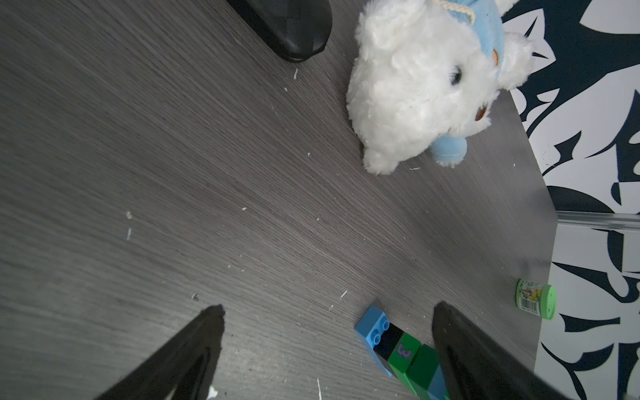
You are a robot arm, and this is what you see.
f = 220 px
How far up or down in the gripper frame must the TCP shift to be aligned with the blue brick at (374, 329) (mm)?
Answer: Down by 132 mm.
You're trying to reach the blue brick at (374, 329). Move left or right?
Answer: Right.
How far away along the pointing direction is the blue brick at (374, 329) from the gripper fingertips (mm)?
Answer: 83 mm.
